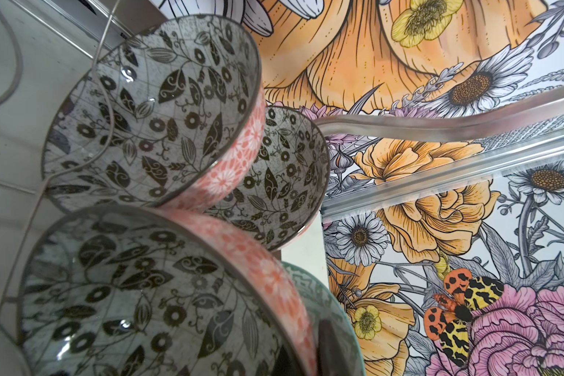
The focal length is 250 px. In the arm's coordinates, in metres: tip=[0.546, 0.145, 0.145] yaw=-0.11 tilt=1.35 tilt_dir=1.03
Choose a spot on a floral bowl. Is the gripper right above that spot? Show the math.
Floral bowl: at (181, 76)
Going straight down, the gripper lands at: (177, 346)
Offset right in the image ≈ -0.052 m
Offset up in the image ≈ 0.141 m
Image right, in the arm's axes = (cos(yaw), sin(yaw)) = (cos(-0.11), sin(-0.11)) = (0.994, -0.110)
Image up, in the arm's axes = (-sin(yaw), cos(yaw)) = (0.110, 0.994)
Move = offset right · image right + offset up · image up = -0.052 · (0.994, -0.110) + 0.141 · (0.110, 0.994) = (-0.036, 0.146) m
New position = tip + move = (0.546, 0.145) + (-0.036, 0.146) = (0.510, 0.291) m
Distance to move = √((-0.036)² + 0.146²) = 0.150 m
Lined up (within 0.02 m)? 0.150 ≥ 0.02, so no
